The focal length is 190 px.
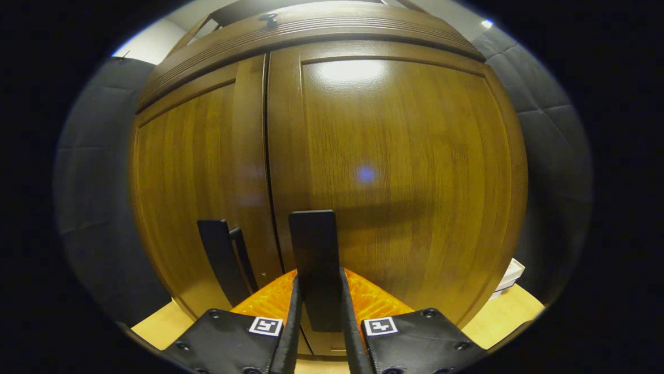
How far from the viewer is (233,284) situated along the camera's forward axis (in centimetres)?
11.7

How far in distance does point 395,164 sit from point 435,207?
5.6cm

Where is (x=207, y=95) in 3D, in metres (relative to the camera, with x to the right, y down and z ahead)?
(-0.137, -0.119, 0.144)

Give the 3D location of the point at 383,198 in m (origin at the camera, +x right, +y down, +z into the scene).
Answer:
(0.042, 0.010, 0.144)

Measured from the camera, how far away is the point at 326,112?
14.0 cm

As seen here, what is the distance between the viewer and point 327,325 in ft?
0.381

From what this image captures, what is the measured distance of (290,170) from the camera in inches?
5.77

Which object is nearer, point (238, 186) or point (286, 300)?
point (286, 300)

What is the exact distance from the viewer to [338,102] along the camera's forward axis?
5.43 inches

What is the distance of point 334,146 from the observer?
14.2cm

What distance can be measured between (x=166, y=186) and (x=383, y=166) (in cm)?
25.0

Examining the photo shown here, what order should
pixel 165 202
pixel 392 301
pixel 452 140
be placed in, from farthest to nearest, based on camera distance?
pixel 165 202
pixel 452 140
pixel 392 301

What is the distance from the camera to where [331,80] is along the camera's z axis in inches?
5.35

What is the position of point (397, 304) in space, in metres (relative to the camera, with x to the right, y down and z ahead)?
(0.038, 0.074, 0.078)

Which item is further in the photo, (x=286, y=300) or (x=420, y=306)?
(x=420, y=306)

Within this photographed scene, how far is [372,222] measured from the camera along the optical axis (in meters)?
0.146

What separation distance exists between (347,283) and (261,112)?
17.2cm

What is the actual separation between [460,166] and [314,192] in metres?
0.134

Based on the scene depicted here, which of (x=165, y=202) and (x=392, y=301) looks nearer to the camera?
(x=392, y=301)

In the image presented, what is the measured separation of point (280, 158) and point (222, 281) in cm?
13.3

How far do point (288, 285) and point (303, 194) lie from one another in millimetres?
82

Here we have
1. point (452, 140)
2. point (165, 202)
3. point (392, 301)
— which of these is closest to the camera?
point (392, 301)

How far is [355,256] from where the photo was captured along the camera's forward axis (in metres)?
0.151
